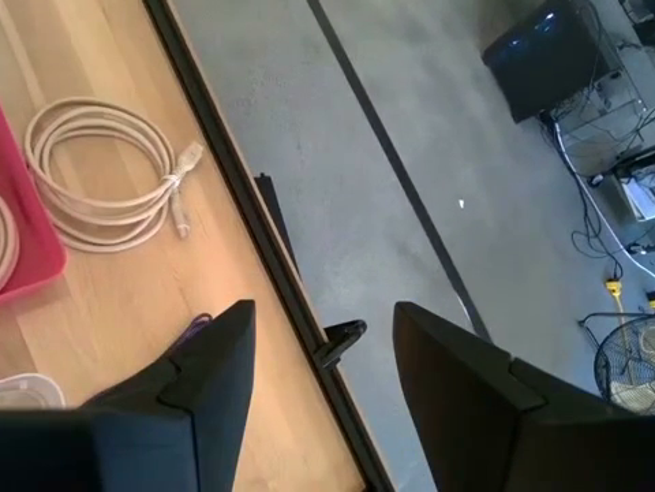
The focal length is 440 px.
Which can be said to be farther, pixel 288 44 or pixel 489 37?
pixel 489 37

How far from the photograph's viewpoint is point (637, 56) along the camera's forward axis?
2359 mm

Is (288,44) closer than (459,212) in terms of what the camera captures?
Yes

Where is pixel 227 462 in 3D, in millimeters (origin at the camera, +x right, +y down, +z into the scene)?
(-18, 38, 77)

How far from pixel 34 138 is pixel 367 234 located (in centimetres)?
141.3

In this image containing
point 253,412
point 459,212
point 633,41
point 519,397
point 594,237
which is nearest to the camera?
point 519,397

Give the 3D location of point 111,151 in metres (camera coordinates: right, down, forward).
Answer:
(-0.223, -0.098, 0.437)

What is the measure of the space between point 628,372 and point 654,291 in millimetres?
970

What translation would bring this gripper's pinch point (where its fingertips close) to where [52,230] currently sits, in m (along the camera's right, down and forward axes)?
(-0.230, -0.031, 0.239)

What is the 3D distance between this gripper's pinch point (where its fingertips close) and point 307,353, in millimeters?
400

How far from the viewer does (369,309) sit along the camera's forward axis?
5.397ft

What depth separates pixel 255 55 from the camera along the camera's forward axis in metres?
1.699

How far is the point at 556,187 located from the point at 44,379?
2.772 meters

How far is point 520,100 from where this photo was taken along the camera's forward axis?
8.383 feet

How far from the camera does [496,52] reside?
256.9 centimetres

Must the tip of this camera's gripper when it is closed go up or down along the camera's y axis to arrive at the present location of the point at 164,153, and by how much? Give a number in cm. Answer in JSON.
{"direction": "up", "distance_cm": 11.7}

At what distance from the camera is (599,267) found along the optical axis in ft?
8.627

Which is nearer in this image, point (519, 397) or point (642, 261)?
point (519, 397)

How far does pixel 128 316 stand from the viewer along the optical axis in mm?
403

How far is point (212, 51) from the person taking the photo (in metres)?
1.590

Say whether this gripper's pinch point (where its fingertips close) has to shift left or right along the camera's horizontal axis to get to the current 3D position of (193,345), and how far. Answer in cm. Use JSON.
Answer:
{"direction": "left", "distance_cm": 2.4}

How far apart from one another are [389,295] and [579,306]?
49.99 inches

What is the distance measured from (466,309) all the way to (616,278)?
51.36 inches

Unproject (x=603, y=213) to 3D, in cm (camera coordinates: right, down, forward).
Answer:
(166.1, -19.5, 282.3)

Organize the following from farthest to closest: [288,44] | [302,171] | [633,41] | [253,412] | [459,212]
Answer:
[633,41] > [459,212] > [288,44] > [302,171] > [253,412]

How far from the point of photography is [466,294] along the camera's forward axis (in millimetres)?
1958

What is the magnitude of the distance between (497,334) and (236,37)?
1.636m
